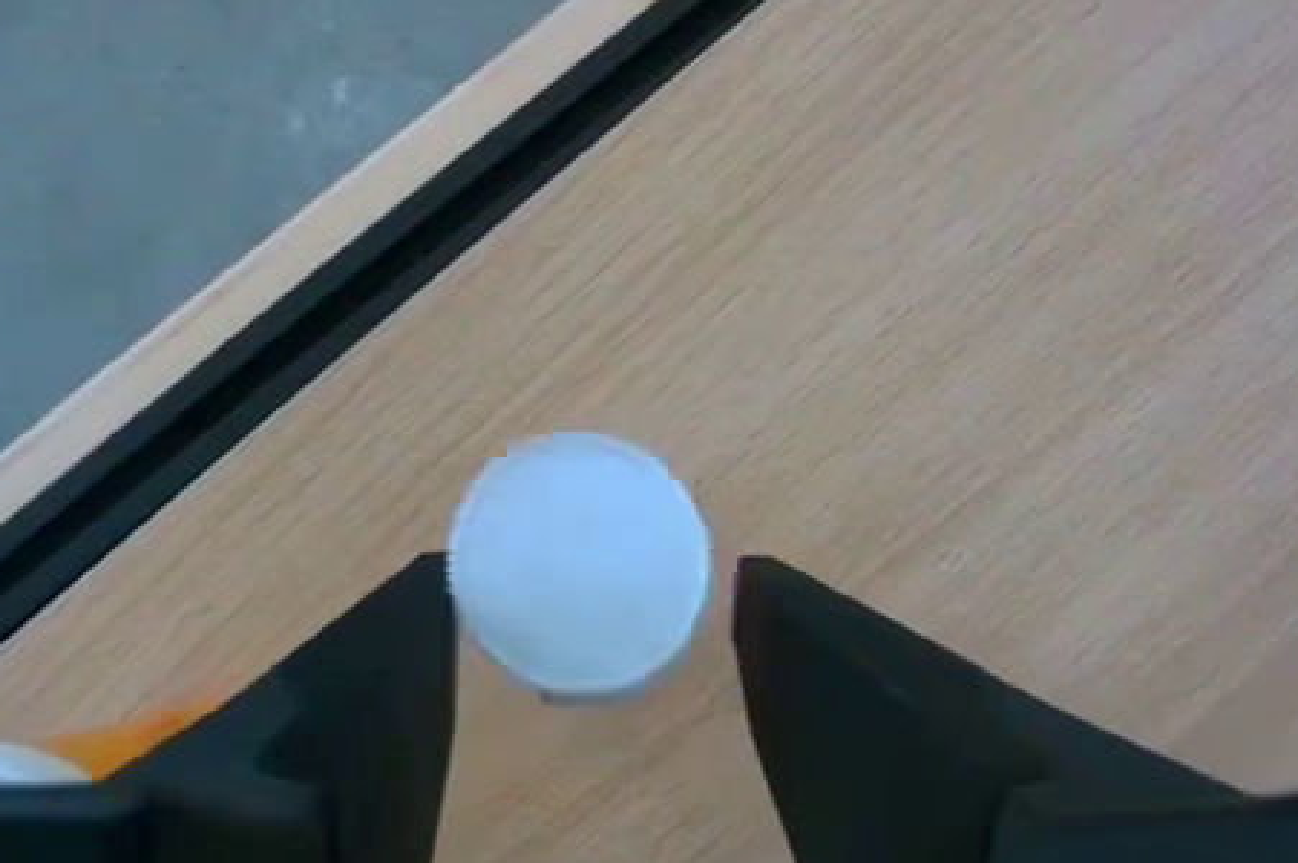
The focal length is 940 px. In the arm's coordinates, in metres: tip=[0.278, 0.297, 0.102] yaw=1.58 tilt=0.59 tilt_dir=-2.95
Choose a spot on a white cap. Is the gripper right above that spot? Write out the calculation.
White cap: pixel (579, 539)
Spot straight below the gripper: (600, 593)
Offset right in the image ≈ -0.002 m
Offset up in the image ≈ 0.004 m
Image right, in the arm's axes = (cos(yaw), sin(yaw)) = (cos(1.58), sin(1.58)) = (-0.009, 1.000)
Image up, in the arm's axes = (-sin(yaw), cos(yaw)) = (-1.000, -0.009)
Move = offset right × image right + offset up × image up = -0.002 × (-0.009, 1.000) + 0.004 × (-1.000, -0.009) = (-0.004, -0.002) m
Goal = tip + move = (0.278, 0.297) + (-0.004, -0.002) = (0.274, 0.295) m
Length of the move = √((-0.004)² + (-0.002)²) = 0.004 m
Lined up (within 0.02 m)? 0.004 < 0.02, so yes
